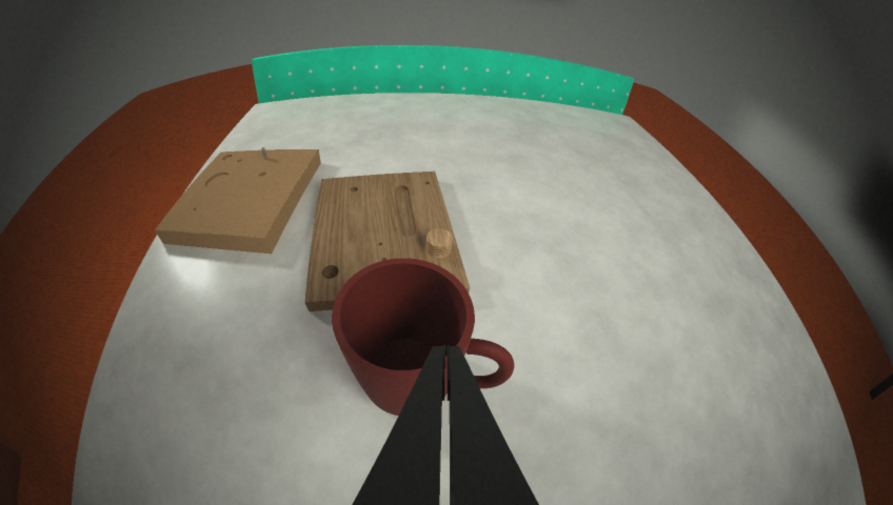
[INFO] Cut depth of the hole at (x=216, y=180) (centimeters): 0.3
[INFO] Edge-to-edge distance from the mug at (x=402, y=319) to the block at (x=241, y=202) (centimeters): 16.1
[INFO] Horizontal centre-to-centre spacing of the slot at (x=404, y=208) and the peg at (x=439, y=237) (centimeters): 7.2
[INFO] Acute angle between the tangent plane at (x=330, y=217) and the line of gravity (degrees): 90
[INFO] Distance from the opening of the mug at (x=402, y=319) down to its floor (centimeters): 9.2
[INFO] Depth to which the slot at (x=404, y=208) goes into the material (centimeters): 0.5
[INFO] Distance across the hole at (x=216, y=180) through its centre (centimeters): 3.8
